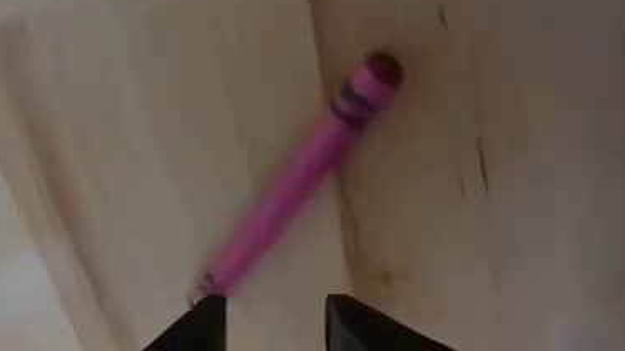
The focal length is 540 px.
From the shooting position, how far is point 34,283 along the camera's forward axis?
159 millimetres

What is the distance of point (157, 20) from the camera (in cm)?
11.8

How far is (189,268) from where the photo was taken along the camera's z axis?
0.146 meters

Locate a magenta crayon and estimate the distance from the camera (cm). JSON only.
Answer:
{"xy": [293, 193], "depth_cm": 12.6}

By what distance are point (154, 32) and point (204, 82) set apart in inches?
0.60

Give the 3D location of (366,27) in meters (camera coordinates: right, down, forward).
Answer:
(0.010, -0.029, 0.113)

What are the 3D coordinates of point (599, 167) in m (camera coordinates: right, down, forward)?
(0.057, -0.001, 0.118)

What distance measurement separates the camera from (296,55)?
0.383 ft

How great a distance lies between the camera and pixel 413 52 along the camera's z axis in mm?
113

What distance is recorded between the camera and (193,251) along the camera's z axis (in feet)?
0.469

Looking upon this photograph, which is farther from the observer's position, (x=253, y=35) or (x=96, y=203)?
(x=96, y=203)

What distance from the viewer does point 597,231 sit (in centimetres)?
12.3

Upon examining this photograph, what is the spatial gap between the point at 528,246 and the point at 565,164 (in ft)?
0.067

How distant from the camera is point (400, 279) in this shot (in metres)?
0.137

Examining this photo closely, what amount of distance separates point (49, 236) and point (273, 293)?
6.8cm

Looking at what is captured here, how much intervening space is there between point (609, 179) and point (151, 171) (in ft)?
0.333

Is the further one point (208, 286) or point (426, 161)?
point (208, 286)
